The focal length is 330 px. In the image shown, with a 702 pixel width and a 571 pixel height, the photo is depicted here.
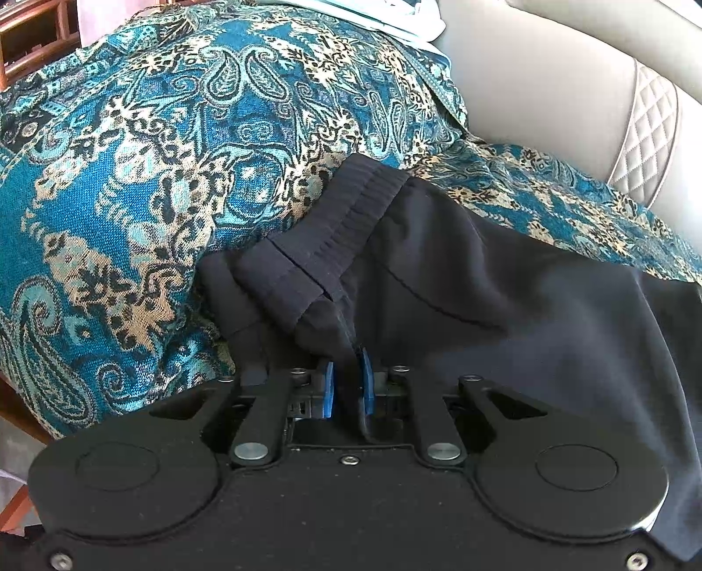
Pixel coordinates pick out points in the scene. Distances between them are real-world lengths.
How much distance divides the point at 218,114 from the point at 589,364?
256 millimetres

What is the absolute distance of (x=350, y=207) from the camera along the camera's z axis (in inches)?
7.95

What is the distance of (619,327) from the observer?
144mm

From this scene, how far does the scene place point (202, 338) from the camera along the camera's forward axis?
0.16 meters

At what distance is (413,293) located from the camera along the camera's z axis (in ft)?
0.55

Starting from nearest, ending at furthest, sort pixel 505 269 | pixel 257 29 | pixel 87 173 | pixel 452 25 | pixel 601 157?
pixel 87 173, pixel 505 269, pixel 257 29, pixel 601 157, pixel 452 25

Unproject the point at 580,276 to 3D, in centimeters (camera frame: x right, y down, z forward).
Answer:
(14.2, 0.0, 16.6)

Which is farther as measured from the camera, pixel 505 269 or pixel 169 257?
pixel 505 269

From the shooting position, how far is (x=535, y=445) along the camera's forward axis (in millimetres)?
56

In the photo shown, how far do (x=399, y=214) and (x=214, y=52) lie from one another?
0.18 m

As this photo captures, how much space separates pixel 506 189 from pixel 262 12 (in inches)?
12.74

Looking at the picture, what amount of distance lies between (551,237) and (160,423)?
286 mm

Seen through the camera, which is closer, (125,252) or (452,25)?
(125,252)

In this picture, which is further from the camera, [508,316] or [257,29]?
[257,29]

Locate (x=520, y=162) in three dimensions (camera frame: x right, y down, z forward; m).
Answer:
(0.227, -0.153, 0.377)

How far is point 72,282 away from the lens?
111 mm

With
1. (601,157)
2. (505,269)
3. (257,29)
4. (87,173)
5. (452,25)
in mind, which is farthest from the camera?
(452,25)

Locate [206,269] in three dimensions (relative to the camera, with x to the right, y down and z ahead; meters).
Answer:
(-0.073, -0.004, 0.155)

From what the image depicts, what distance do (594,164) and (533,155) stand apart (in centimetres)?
9.5

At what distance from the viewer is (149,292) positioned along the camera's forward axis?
13.4cm

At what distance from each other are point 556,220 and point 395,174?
166mm

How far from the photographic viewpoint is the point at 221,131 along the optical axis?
0.561 feet

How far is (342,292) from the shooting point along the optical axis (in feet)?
0.52
